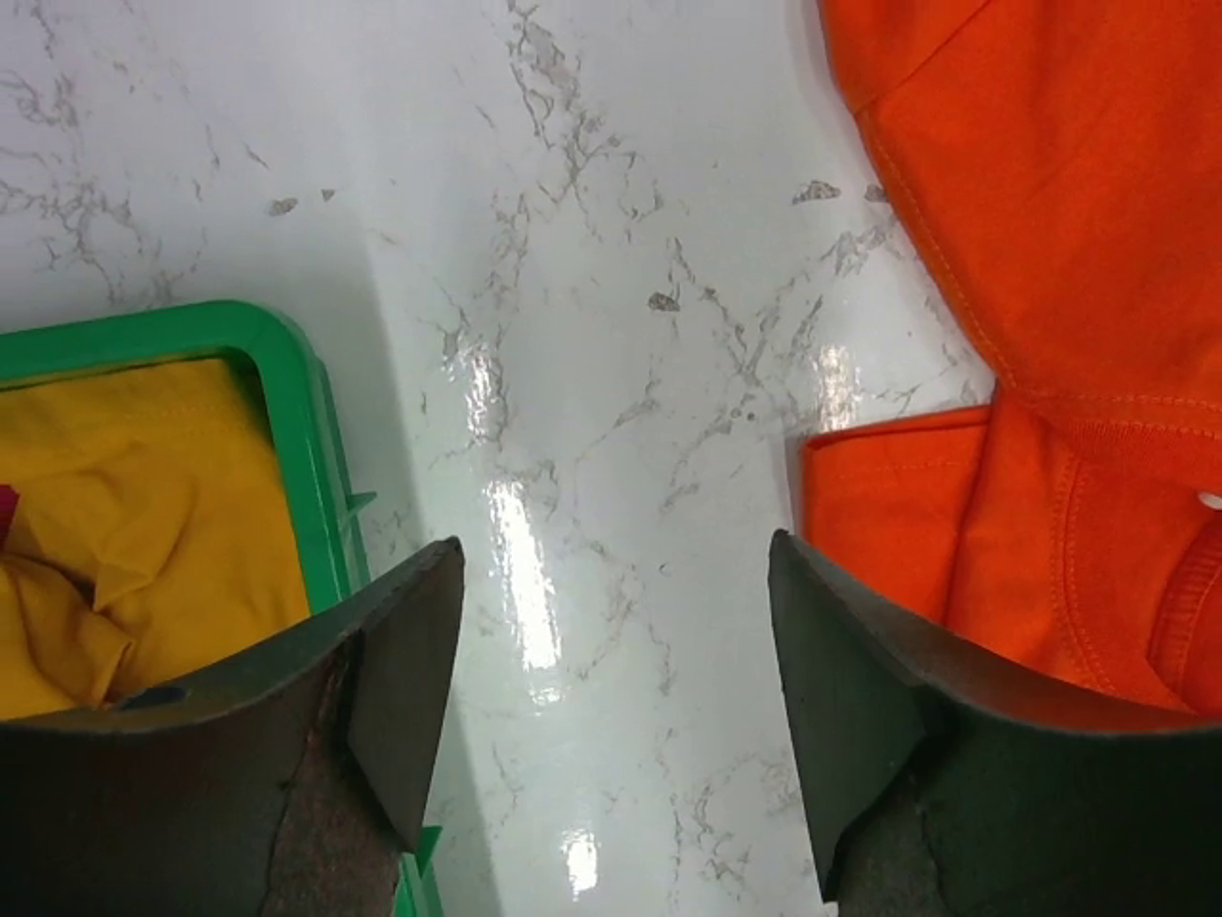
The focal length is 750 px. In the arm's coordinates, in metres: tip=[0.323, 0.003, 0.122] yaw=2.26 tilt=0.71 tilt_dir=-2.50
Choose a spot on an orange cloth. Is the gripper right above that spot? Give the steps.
Orange cloth: pixel (1041, 134)
Where the gripper would land: (604, 461)
Offset right in the image ≈ 0.138 m
Offset up in the image ≈ 0.105 m
Image right, in the arm's axes = (cos(yaw), sin(yaw)) = (cos(2.26), sin(2.26)) = (-0.636, 0.772)
Image up, in the arm's axes = (-sin(yaw), cos(yaw)) = (-0.772, -0.636)
Move = offset right · image right + offset up · image up = 0.138 · (-0.636, 0.772) + 0.105 · (-0.772, -0.636) = (-0.169, 0.040) m
Goal = tip + move = (0.323, 0.003) + (-0.169, 0.040) = (0.154, 0.043) m
Distance to move = √((-0.169)² + 0.040²) = 0.174 m
Lined up (within 0.02 m)? 0.174 ≥ 0.02, so no
